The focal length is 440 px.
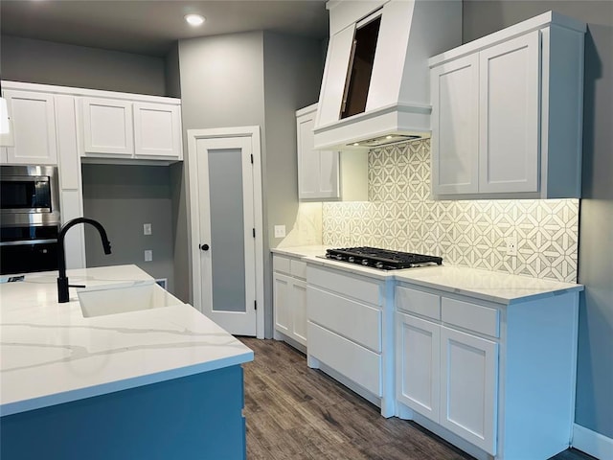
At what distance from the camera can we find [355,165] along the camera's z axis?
3.81 meters

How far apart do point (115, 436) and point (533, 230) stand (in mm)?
2333

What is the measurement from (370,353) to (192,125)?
115 inches

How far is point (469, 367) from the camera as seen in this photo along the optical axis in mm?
2230

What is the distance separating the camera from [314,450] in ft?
8.04

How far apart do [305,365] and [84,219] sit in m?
2.25

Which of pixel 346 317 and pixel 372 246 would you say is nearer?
pixel 346 317

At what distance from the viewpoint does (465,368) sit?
7.39 feet

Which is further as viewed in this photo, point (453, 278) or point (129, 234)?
point (129, 234)

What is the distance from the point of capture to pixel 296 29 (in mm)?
4191

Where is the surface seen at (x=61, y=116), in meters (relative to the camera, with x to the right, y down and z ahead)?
(-2.23, -1.04, 3.97)

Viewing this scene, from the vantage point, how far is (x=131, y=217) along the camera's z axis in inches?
191

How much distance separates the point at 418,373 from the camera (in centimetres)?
257

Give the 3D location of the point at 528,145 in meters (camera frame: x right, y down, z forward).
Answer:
(1.13, -0.43, 2.22)

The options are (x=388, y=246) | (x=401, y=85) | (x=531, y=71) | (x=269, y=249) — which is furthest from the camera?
(x=269, y=249)

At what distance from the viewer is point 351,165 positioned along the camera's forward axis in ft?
12.4

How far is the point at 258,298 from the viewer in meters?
4.41

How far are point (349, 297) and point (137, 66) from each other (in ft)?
11.9

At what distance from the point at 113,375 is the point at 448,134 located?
2248mm

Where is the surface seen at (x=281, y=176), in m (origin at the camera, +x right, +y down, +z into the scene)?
(-0.25, -0.53, 4.36)

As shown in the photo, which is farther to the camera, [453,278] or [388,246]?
[388,246]

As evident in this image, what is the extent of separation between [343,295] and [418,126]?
4.12 feet

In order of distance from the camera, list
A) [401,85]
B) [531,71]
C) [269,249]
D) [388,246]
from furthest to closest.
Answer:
[269,249]
[388,246]
[401,85]
[531,71]
